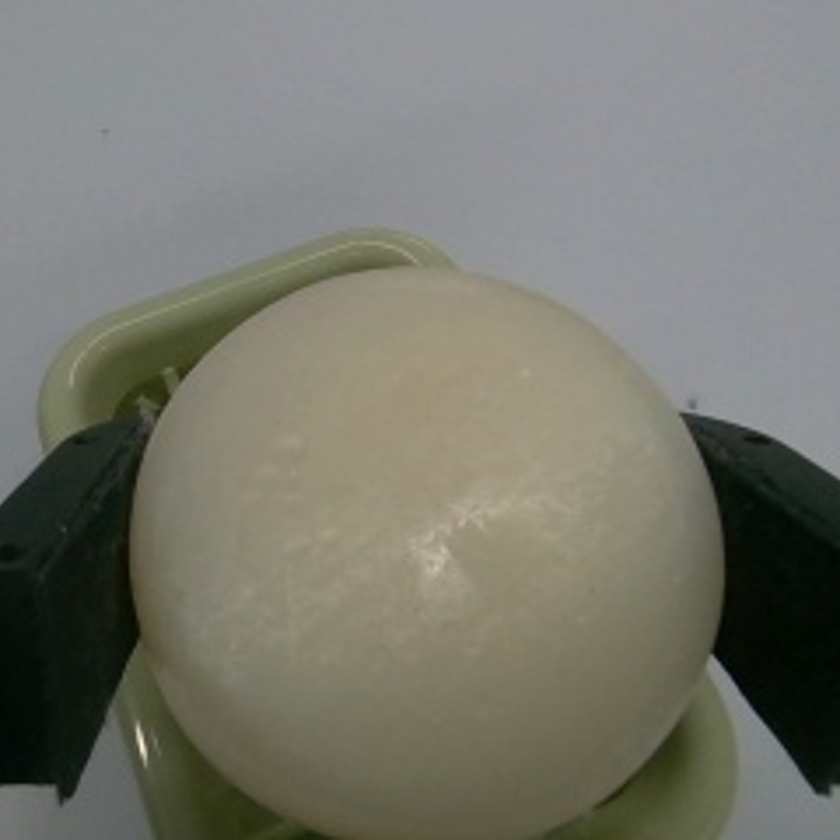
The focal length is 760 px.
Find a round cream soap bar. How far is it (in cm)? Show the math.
Location: (428, 530)
Edge pixels: (134, 554), (719, 554)
Size in pixels = 719 - 134 = 585 px
Physical size ~ 6.0 cm
Depth = focal length * physical size / size in pixels = 760 * 6.0 / 585 = 7.8 cm
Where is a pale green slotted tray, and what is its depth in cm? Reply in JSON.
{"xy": [120, 365], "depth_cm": 14.6}
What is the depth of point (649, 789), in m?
0.111
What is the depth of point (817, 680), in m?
0.073
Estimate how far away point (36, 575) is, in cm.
6.5
